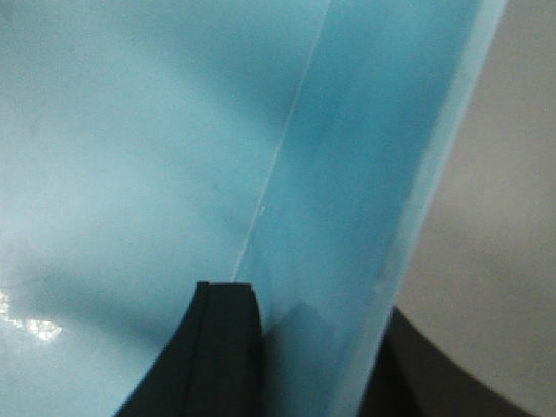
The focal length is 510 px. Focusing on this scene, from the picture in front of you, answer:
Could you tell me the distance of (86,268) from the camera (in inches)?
6.40

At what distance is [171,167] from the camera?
165 mm

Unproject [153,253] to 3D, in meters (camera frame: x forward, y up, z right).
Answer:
(0.166, -0.014, -0.040)

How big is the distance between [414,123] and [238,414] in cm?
4.8

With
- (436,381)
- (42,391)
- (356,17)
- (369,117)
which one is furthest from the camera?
(42,391)

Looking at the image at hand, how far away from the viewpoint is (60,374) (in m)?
0.164

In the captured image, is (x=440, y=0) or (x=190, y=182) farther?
(x=190, y=182)

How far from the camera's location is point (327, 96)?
0.136 metres

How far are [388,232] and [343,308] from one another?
0.013 metres

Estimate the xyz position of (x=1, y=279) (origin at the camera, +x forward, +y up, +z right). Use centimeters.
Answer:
(15.7, -2.2, -8.4)

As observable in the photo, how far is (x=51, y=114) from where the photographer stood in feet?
0.507

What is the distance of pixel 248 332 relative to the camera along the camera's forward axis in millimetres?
91

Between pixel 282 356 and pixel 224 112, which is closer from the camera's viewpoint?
pixel 282 356

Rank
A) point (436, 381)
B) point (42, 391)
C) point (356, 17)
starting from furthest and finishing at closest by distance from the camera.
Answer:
point (42, 391), point (356, 17), point (436, 381)

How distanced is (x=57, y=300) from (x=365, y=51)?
0.119 metres

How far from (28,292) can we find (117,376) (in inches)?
1.54

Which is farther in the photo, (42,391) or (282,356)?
(42,391)

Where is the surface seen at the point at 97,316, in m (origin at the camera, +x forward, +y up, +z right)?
(0.165, -0.034, -0.057)

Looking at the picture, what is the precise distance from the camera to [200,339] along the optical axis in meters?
0.088

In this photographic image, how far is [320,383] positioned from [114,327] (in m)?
0.109

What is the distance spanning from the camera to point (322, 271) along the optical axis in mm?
91

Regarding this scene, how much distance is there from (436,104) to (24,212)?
130mm

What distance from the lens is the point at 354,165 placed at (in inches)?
3.82
